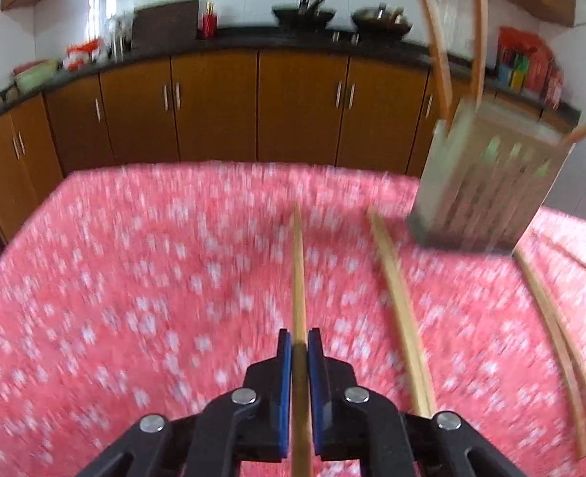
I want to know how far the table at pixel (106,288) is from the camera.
0.205 meters
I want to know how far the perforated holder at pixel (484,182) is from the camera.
0.214 meters
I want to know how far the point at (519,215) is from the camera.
0.234 meters
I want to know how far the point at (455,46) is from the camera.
1.448 meters
